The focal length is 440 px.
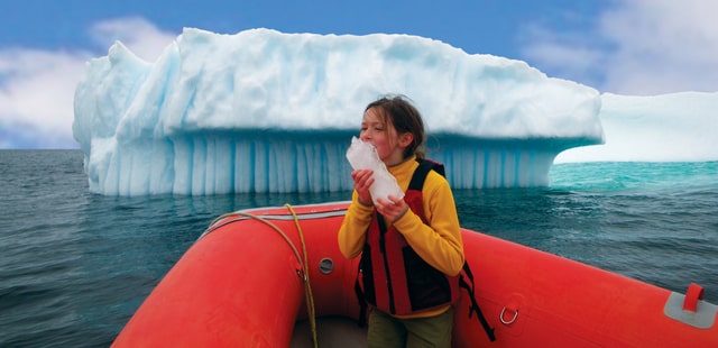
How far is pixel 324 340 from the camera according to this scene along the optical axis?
6.62 feet

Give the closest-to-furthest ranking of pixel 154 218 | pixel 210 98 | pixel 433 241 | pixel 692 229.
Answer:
pixel 433 241
pixel 692 229
pixel 154 218
pixel 210 98

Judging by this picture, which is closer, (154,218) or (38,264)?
(38,264)

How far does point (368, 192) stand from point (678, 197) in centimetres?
1022

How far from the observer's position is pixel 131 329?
119 centimetres

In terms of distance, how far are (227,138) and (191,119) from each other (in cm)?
97

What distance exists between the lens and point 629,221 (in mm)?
6312

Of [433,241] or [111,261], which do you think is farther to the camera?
[111,261]

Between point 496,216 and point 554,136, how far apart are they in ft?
14.1

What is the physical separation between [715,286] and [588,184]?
390 inches

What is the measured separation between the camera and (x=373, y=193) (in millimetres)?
1277

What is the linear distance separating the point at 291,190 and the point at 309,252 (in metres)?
7.87

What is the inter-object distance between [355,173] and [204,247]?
80cm

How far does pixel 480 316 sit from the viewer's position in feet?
5.23

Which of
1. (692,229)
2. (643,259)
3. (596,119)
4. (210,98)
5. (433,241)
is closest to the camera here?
(433,241)

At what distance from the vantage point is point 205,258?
1.57 metres

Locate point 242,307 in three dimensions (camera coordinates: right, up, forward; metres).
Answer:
(-0.37, -0.42, 1.38)

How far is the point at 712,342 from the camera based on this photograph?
1.30m

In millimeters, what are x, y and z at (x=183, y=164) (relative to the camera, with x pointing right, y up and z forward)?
(-3866, 210, 9609)

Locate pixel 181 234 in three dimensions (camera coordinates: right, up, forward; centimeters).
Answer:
(-228, -77, 560)

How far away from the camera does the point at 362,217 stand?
141 cm

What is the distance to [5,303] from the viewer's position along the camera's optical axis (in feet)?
11.2

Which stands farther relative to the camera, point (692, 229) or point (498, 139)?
point (498, 139)
